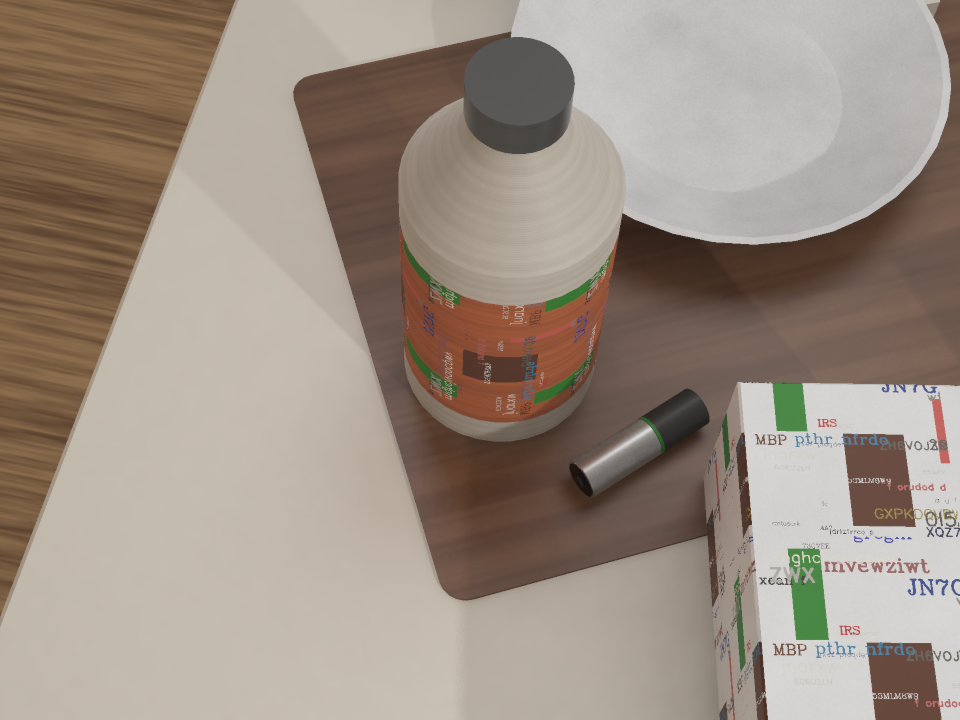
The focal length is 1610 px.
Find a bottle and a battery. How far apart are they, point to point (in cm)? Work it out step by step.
Bottle: pixel (507, 246), depth ≈ 45.6 cm
Battery: pixel (639, 442), depth ≈ 54.1 cm
Offset in the image plane ≈ 7.5 cm
Depth offset = 54.1 − 45.6 = 8.5 cm
Distance = √(offset in the image plane² + depth offset²) = √(7.5² + 8.5²) = 11.3 cm
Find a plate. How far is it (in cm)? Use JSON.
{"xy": [755, 106], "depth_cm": 62.2}
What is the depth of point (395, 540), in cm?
53.9
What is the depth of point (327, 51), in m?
0.637
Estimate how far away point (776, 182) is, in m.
0.605
